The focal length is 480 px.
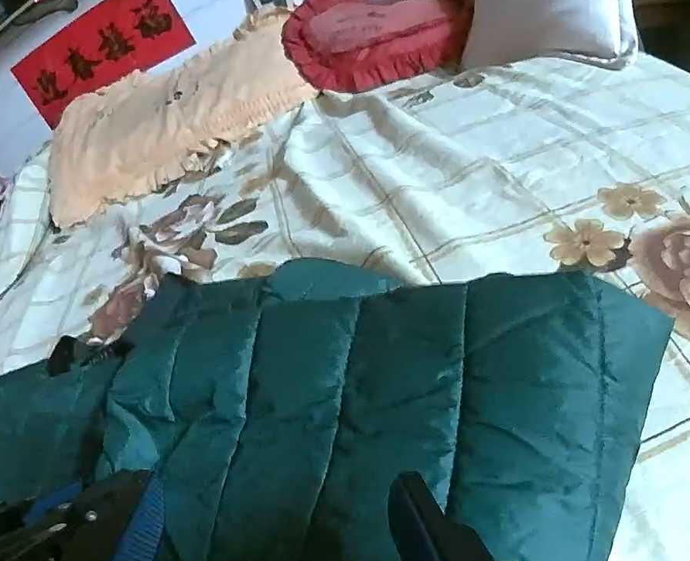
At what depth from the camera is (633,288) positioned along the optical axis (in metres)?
0.265

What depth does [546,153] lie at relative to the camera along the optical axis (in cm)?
40.6

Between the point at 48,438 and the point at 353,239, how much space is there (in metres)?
0.273

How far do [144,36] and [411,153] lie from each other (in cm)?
97.7

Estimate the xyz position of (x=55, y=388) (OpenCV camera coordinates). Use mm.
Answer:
(-218, 76, 306)

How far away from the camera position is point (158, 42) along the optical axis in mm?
1087

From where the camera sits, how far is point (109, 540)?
6.8 cm

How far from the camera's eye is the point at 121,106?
99.6 centimetres

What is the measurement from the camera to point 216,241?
0.494 meters

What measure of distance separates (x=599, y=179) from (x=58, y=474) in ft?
1.497

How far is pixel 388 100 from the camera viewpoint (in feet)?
2.032

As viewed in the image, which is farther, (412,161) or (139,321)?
(412,161)

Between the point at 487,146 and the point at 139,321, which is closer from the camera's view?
the point at 139,321

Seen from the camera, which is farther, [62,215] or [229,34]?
[229,34]

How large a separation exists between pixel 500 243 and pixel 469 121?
0.228m

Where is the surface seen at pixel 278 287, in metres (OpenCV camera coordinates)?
(-0.044, 0.005, 0.316)

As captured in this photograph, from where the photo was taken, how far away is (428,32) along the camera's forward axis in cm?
82.0

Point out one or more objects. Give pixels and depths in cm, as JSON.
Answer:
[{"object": "floral bedspread", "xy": [536, 176], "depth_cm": 38.4}]
